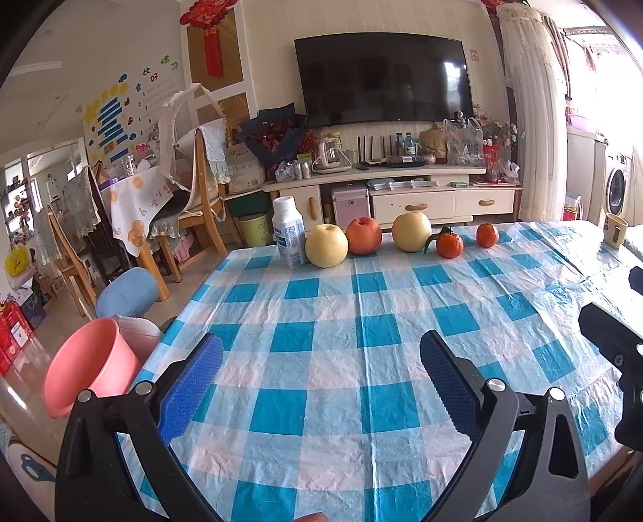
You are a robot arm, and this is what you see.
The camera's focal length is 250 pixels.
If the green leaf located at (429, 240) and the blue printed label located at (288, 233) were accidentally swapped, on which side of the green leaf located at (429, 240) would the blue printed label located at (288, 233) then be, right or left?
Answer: right
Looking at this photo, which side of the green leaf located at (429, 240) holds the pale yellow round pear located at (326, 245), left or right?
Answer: left
